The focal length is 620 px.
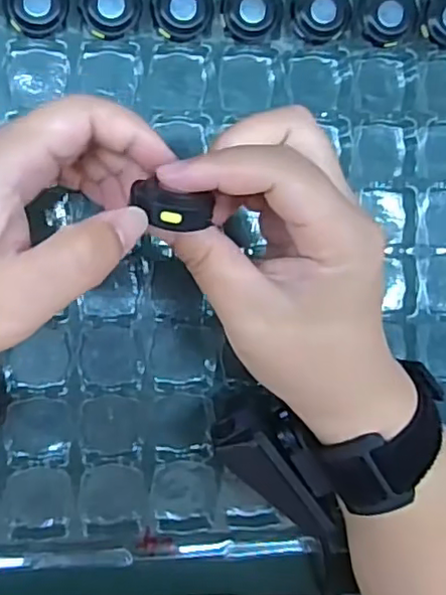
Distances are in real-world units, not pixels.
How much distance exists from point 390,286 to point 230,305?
159mm

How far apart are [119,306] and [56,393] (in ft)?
0.181

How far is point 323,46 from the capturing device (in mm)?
333

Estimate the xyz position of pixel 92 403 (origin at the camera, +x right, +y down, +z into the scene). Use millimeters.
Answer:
(-71, 55, 327)

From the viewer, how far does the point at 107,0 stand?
297 mm

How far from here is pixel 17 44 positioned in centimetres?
29.2

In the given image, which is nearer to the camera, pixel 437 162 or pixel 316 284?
pixel 316 284

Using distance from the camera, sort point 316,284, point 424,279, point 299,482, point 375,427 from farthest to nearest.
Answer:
point 424,279, point 299,482, point 375,427, point 316,284

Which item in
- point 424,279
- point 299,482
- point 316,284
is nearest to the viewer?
point 316,284

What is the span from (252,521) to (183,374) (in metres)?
0.085

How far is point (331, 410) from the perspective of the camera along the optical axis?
0.263 m

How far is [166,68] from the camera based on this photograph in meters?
0.320

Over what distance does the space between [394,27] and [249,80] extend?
82 mm

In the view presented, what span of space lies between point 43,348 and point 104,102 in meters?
0.152

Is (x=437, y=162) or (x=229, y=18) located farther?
(x=437, y=162)

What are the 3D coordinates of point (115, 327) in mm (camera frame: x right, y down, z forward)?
(-59, 15, 326)

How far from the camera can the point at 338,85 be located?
0.342 m

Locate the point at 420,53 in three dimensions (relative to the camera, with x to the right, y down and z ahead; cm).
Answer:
(10.5, -13.5, 34.4)

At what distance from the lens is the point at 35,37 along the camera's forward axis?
0.295 m

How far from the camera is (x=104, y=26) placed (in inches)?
11.85

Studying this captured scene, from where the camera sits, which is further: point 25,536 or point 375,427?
point 25,536

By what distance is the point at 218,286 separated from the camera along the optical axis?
233 millimetres
